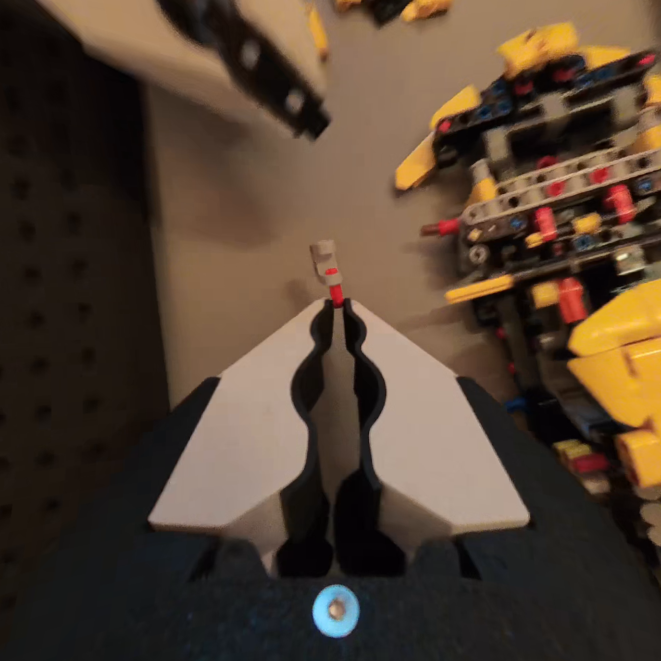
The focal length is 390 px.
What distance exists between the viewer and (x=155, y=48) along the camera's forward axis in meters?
0.112

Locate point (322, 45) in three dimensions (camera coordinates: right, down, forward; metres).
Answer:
(-0.003, -0.136, 0.191)

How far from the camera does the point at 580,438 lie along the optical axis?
5.55 inches

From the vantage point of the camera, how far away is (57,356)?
0.609 feet

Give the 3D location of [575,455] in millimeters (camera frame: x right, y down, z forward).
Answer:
(85, 43, 128)

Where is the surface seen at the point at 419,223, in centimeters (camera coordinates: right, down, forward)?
(4.3, -5.0, 18.4)

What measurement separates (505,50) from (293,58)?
97mm

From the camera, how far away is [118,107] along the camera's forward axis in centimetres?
20.0

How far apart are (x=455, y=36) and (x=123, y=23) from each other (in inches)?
5.91

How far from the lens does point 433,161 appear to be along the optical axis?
0.178 meters

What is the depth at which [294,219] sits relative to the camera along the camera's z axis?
19.4cm

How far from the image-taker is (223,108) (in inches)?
4.81

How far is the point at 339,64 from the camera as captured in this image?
0.643ft

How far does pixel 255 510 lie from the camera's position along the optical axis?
0.065 metres
